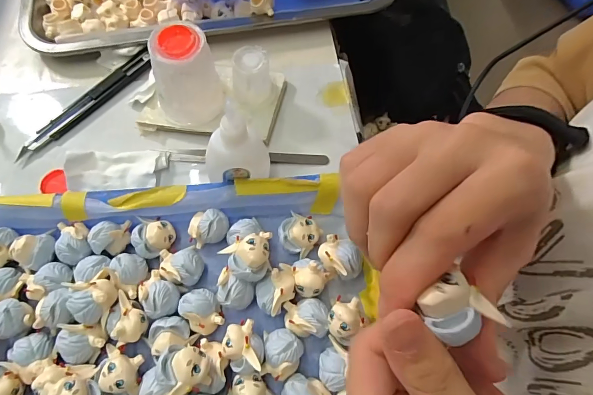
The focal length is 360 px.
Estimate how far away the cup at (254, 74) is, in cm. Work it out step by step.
Opposite edges: (252, 46), (252, 108)
Real size ≈ 5.0 cm
Size in the image = 108 - 46 = 62 px
Depth = focal length × real size / size in the image = 360 × 5.0 / 62 = 29.0 cm
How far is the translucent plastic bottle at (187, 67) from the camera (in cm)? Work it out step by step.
Opposite edges: (174, 23), (197, 126)
Real size ≈ 8.1 cm
Size in the image = √((197 - 174)² + (126 - 23)²) = 106 px
Depth = focal length × real size / size in the image = 360 × 8.1 / 106 = 27.5 cm
